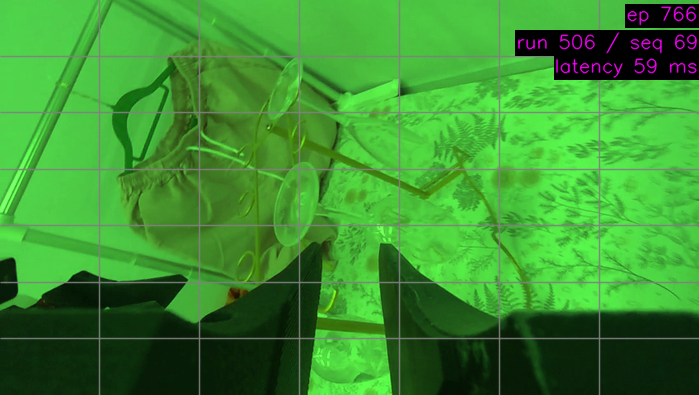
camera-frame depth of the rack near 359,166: 492 mm
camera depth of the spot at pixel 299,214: 288 mm
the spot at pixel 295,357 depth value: 77 mm
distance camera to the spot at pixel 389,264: 114 mm
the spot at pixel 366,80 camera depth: 825 mm
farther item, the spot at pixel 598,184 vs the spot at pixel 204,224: the spot at pixel 204,224
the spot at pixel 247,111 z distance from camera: 727 mm
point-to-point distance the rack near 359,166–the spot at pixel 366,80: 407 mm
